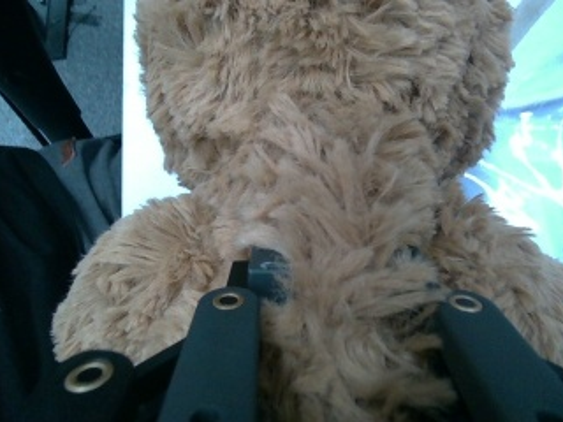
**Question:** Check: point <370, 405> nearer than 9 cm to camera?
**Answer:** yes

**Question:** From point <516, 159>, how far is point <477, 76>? Report lengths in centimeters.
**Answer:** 15.7 cm or so.

**Question:** Estimate the true distance between point <9, 341> and point <153, 148>. Report lengths in centimeters.
**Answer:** Just about 17.4 cm.

**Question:** For point <477, 76> and point <516, 159>, whose distance to the camera is larger?
**Answer:** It's point <516, 159>.

**Question:** Any idea how far point <46, 306> is from point <343, 134>? Report lengths in centimeters.
**Answer:** I'd say 30.1 cm.

**Question:** Which is closer to the camera if you compare point <343, 134> and point <153, 148>?
**Answer:** Should be point <343, 134>.

**Question:** Find the distance between point <46, 306> and the camera. Report lengths in centimeters.
**Answer:** 29.9 cm.

